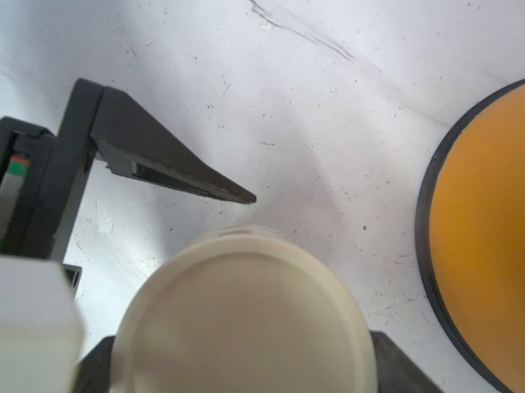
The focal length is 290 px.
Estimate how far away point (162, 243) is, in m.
0.237
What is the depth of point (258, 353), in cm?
8.6
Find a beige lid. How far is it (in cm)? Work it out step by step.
Position in the image: (242, 357)
Edges: (115, 340), (370, 340)
Size in the image = 370 - 115 = 255 px
Real size: about 7.5 cm
Distance from the camera = focal length * real size / size in the image = 290 * 7.5 / 255 = 8.5 cm
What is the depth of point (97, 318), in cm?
23.7
